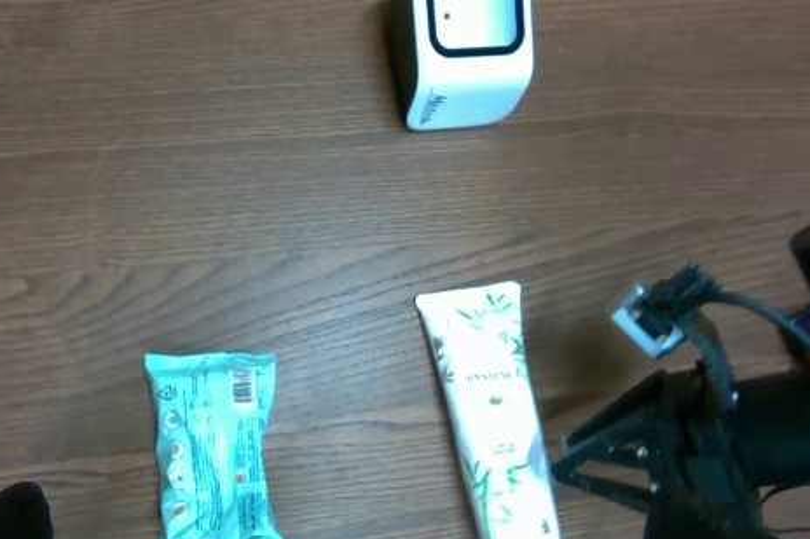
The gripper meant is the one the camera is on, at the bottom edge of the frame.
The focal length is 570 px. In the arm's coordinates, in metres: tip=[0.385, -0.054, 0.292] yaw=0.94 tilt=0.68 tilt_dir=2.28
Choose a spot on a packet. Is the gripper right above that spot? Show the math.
Packet: at (213, 457)
Spot straight below the gripper: (257, 456)
Offset right in the picture ≈ -0.027 m
Offset up in the picture ≈ -0.001 m
Picture right, in the arm's axes = (cos(yaw), sin(yaw)) = (cos(0.94), sin(0.94)) = (0.590, 0.808)
Picture up, in the arm's axes = (-sin(yaw), cos(yaw)) = (-0.808, 0.590)
Move = offset right × picture right + offset up × picture up = -0.027 × (0.590, 0.808) + (-0.001) × (-0.808, 0.590) = (-0.015, -0.022) m
New position = tip + move = (0.385, -0.054) + (-0.015, -0.022) = (0.370, -0.076) m
Length of the move = √((-0.015)² + (-0.022)²) = 0.027 m
Lined up (within 0.02 m)? 0.027 ≥ 0.02, so no
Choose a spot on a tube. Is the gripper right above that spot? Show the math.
Tube: at (493, 435)
Spot straight below the gripper: (257, 456)
Offset right in the picture ≈ 0.160 m
Offset up in the picture ≈ 0.014 m
Picture right, in the arm's axes = (cos(yaw), sin(yaw)) = (cos(0.94), sin(0.94)) = (0.590, 0.808)
Picture up, in the arm's axes = (-sin(yaw), cos(yaw)) = (-0.808, 0.590)
Move = offset right × picture right + offset up × picture up = 0.160 × (0.590, 0.808) + 0.014 × (-0.808, 0.590) = (0.083, 0.138) m
New position = tip + move = (0.385, -0.054) + (0.083, 0.138) = (0.468, 0.084) m
Length of the move = √(0.083² + 0.138²) = 0.161 m
Lined up (within 0.02 m)? 0.161 ≥ 0.02, so no
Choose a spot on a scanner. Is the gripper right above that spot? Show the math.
Scanner: at (465, 51)
Spot straight below the gripper: (257, 456)
Offset right in the picture ≈ 0.131 m
Offset up in the picture ≈ 0.274 m
Picture right, in the arm's axes = (cos(yaw), sin(yaw)) = (cos(0.94), sin(0.94)) = (0.590, 0.808)
Picture up, in the arm's axes = (-sin(yaw), cos(yaw)) = (-0.808, 0.590)
Move = offset right × picture right + offset up × picture up = 0.131 × (0.590, 0.808) + 0.274 × (-0.808, 0.590) = (-0.144, 0.268) m
New position = tip + move = (0.385, -0.054) + (-0.144, 0.268) = (0.241, 0.214) m
Length of the move = √((-0.144)² + 0.268²) = 0.304 m
Lined up (within 0.02 m)? 0.304 ≥ 0.02, so no
